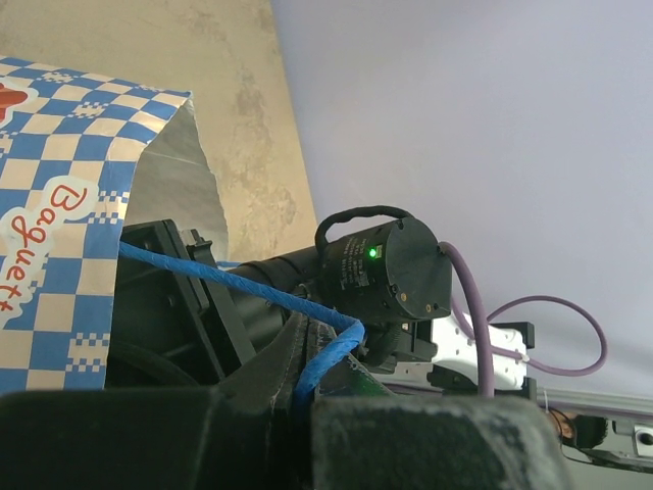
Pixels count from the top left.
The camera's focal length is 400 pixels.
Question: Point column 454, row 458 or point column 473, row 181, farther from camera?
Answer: point column 473, row 181

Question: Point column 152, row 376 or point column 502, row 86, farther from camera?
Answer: point column 502, row 86

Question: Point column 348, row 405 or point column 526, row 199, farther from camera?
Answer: point column 526, row 199

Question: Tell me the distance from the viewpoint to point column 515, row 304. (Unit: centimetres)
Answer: 83.4

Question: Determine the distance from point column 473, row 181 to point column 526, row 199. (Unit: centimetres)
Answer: 10.5

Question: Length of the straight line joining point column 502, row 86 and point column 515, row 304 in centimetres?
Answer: 43.7

